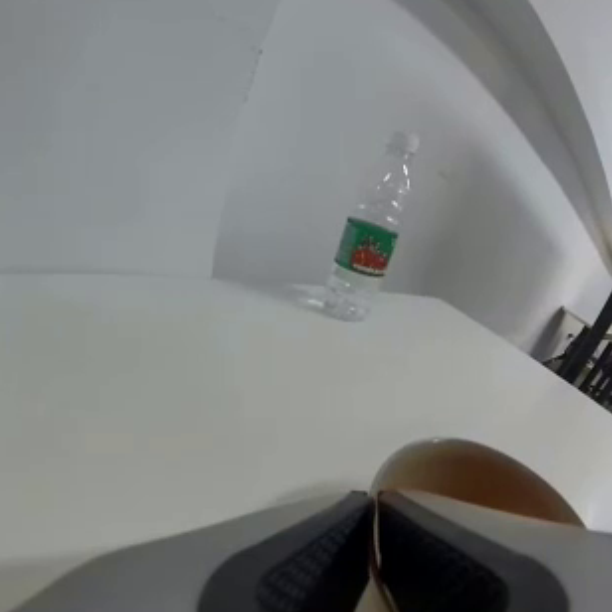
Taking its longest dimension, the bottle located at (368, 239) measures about 21.6cm.
